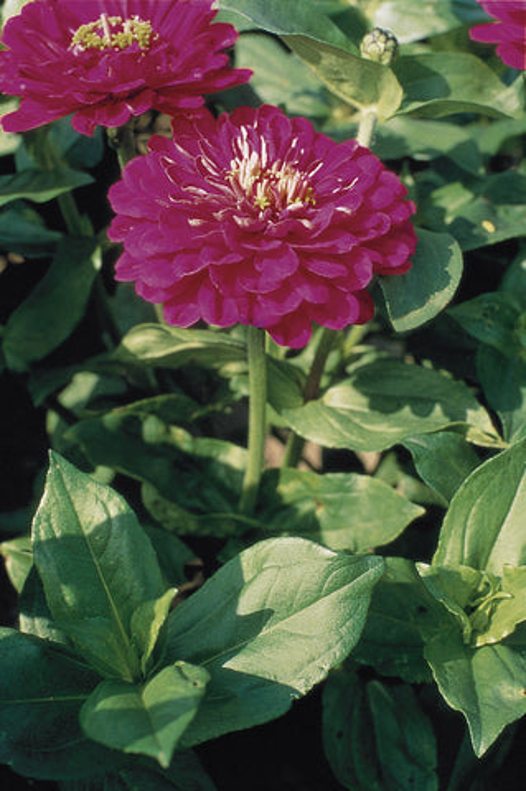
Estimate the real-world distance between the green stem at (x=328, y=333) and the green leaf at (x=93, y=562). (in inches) 5.0
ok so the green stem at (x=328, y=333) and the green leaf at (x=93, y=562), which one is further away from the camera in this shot green stem
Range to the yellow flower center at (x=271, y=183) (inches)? 14.5
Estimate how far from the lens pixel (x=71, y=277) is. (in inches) 18.5
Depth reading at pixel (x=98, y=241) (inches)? 18.7
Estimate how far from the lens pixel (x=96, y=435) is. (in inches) 17.8
